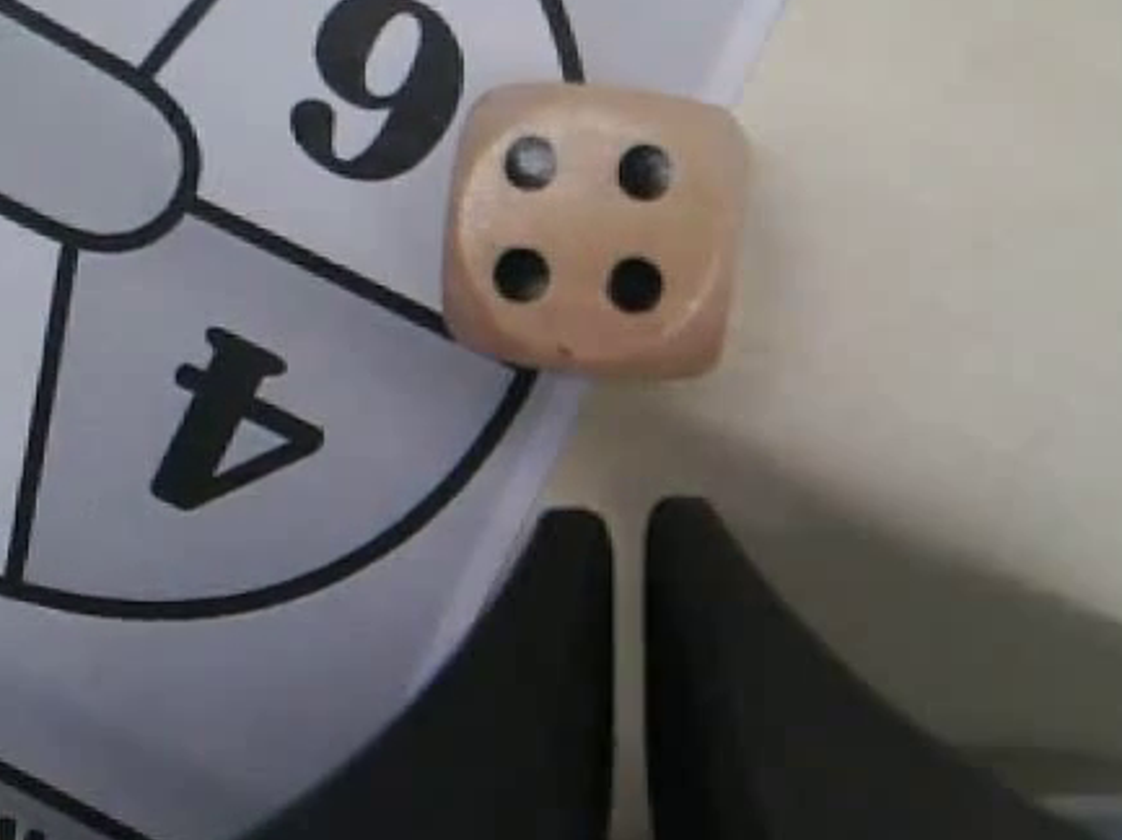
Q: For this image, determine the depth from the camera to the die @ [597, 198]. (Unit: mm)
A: Approx. 127 mm.
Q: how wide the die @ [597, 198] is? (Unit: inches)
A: Approx. 1.1 in.
